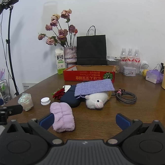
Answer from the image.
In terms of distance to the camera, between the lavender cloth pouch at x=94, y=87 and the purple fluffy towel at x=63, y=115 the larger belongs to the lavender cloth pouch.
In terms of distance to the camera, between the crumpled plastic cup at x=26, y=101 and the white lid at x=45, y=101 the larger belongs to the white lid.
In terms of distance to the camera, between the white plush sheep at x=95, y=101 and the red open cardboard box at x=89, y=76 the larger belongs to the red open cardboard box.
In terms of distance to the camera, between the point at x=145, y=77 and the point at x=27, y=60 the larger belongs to the point at x=27, y=60.
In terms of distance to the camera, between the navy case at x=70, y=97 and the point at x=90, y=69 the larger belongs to the point at x=90, y=69.
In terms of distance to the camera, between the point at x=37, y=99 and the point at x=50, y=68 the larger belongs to the point at x=50, y=68.
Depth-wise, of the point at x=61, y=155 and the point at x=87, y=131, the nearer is the point at x=61, y=155.
